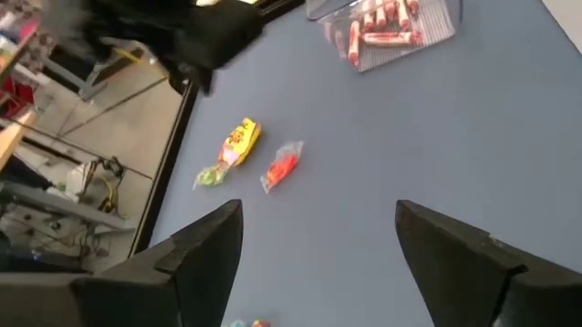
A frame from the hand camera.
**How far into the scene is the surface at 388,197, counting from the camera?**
0.28 meters

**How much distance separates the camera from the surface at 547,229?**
0.20 meters

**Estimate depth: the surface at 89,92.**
4.45 meters

